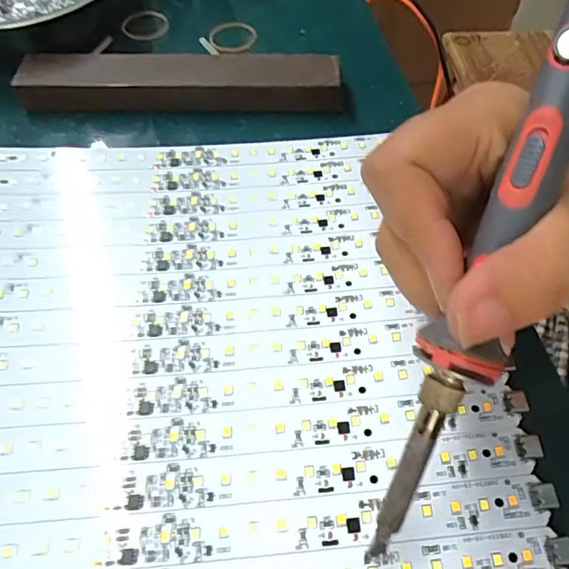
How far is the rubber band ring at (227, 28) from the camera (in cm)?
35.6
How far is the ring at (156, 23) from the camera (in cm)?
36.5
